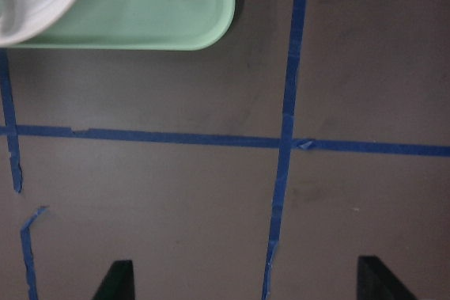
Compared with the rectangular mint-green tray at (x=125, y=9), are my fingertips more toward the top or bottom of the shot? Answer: bottom
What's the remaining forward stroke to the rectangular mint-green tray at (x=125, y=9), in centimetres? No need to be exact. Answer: 15
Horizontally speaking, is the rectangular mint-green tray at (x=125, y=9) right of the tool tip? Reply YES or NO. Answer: NO
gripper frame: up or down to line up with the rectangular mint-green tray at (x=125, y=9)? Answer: up
